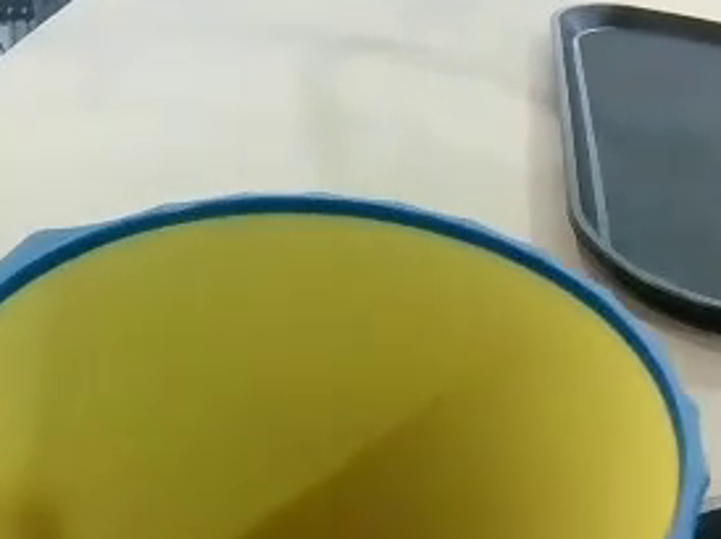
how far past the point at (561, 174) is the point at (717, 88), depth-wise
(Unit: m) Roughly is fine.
0.10 metres.
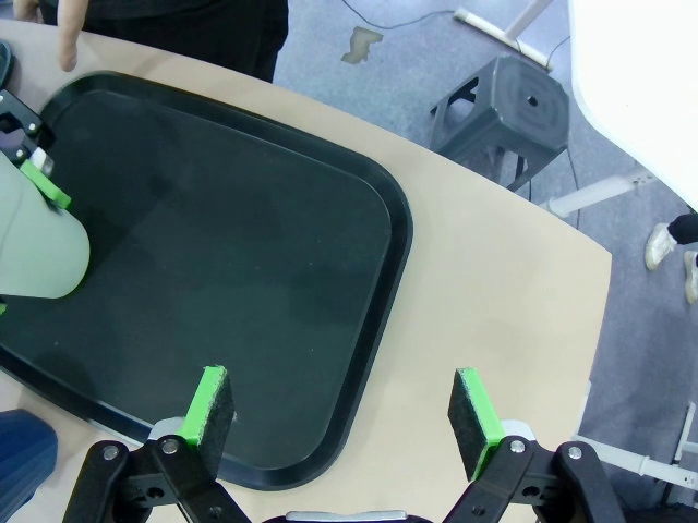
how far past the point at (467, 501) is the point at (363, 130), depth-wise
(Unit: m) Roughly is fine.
0.25 metres.
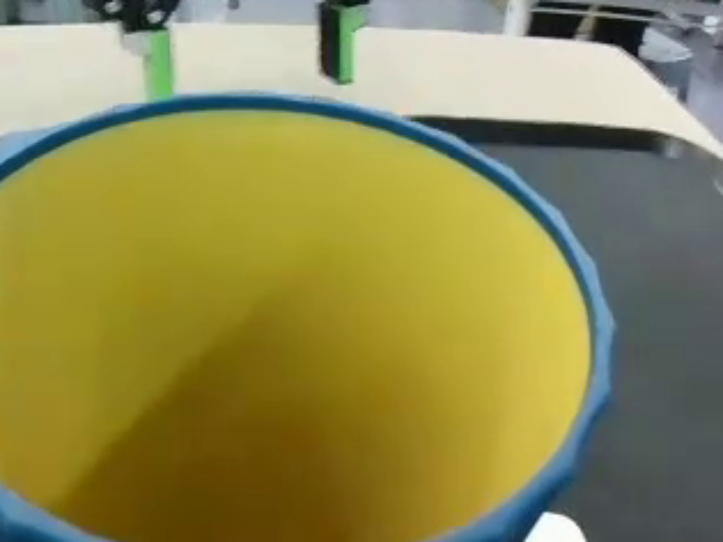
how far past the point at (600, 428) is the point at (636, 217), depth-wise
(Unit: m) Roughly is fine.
0.14 metres.
